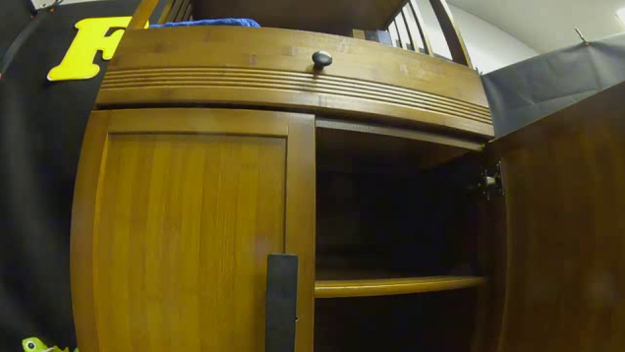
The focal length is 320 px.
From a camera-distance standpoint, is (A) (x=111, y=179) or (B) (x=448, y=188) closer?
(A) (x=111, y=179)

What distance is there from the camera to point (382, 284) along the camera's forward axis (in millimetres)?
340

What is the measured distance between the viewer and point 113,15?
80.2 cm

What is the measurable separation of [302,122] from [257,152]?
0.07 metres

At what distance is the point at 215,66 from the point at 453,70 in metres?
0.36

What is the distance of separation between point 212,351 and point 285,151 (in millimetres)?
264

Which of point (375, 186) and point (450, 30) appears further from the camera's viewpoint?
point (375, 186)

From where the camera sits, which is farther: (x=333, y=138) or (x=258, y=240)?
(x=333, y=138)

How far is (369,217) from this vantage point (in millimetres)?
775

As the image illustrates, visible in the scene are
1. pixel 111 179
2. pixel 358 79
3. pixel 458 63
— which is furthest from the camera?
pixel 458 63

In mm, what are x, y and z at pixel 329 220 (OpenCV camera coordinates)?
(43, 123, 759)

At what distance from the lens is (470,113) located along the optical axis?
0.43 meters

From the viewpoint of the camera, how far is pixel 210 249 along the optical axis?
30.3 centimetres

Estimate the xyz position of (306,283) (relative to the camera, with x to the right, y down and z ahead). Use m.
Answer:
(-0.006, 0.127, 0.311)

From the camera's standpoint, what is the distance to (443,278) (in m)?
0.39

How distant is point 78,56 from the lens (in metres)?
0.71

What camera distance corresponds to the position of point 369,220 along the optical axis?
77.3cm

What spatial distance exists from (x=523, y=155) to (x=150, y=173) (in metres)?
0.46

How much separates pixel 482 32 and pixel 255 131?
2.29 metres

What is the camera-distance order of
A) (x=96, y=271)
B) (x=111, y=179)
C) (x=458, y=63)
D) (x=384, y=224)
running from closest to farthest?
(x=96, y=271), (x=111, y=179), (x=458, y=63), (x=384, y=224)

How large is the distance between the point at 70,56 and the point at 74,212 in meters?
0.82

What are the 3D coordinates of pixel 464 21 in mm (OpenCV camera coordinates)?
(1071, -1283, 1793)

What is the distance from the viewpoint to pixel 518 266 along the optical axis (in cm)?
33.3
